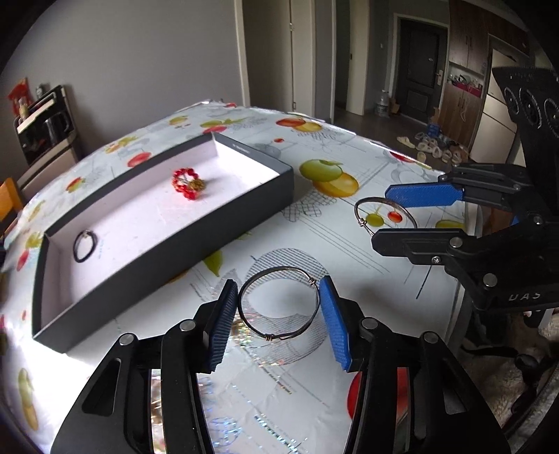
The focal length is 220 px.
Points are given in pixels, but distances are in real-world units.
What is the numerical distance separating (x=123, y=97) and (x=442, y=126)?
146.85 inches

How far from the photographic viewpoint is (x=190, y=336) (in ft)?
0.23

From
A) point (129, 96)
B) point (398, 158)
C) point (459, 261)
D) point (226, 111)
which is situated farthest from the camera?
point (129, 96)

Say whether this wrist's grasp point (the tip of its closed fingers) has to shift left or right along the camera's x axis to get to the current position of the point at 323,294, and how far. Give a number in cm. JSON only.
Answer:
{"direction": "right", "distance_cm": 2.3}

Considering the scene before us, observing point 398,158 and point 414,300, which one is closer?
point 414,300

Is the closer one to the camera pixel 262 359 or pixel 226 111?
pixel 262 359

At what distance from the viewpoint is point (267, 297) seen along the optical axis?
0.15 metres

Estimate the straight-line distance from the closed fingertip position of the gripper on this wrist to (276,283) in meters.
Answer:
0.03

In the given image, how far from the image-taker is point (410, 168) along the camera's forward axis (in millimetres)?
269

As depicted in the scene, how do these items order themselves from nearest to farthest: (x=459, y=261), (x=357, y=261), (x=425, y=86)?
(x=459, y=261) < (x=357, y=261) < (x=425, y=86)

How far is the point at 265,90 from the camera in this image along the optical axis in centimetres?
187.9

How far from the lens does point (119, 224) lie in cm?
20.6

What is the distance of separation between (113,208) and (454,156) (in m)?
3.15

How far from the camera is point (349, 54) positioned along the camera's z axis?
221.7cm

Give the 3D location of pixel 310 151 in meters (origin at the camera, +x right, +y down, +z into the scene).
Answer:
(0.045, -0.118, 0.300)

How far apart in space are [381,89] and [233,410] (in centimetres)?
404.1

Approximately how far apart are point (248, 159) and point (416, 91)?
4.03 metres

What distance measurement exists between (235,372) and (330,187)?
202 mm

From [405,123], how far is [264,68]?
92.43 inches

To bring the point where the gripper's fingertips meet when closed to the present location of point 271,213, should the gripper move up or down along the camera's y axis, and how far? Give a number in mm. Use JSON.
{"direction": "up", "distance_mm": 52}

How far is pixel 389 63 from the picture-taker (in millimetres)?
2434

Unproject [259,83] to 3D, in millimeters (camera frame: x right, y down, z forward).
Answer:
(-204, -1479, 1782)

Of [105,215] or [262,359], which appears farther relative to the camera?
[105,215]

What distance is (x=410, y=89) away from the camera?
102.49 inches

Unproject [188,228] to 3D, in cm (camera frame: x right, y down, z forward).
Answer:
(-6.5, -0.2, 14.4)

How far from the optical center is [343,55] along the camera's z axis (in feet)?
7.19

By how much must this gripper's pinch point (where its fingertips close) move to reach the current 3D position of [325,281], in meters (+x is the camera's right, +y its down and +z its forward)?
(0.024, -0.008, -0.019)
